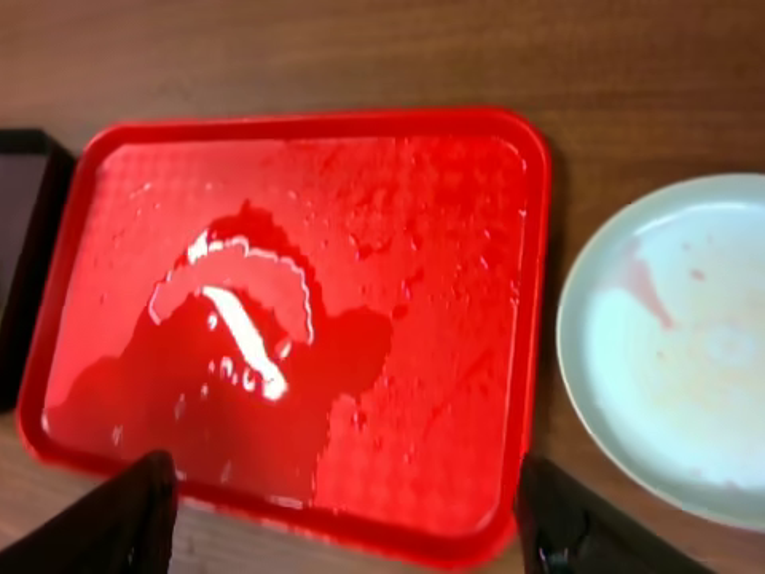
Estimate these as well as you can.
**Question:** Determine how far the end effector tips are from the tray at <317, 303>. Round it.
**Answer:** 29 centimeters

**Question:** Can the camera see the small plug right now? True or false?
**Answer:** False

